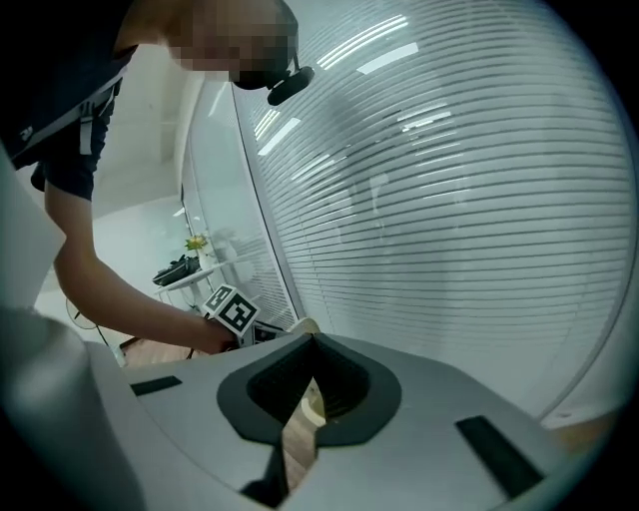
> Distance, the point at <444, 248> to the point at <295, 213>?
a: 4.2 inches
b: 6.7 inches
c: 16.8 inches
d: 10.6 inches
c
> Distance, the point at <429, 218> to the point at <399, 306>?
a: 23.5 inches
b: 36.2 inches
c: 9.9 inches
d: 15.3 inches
c
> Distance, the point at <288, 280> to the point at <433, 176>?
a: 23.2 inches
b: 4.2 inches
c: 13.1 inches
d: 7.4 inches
a
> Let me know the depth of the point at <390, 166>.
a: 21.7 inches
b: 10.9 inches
b
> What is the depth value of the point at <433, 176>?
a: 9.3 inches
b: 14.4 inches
a
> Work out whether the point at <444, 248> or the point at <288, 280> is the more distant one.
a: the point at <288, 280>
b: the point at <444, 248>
a
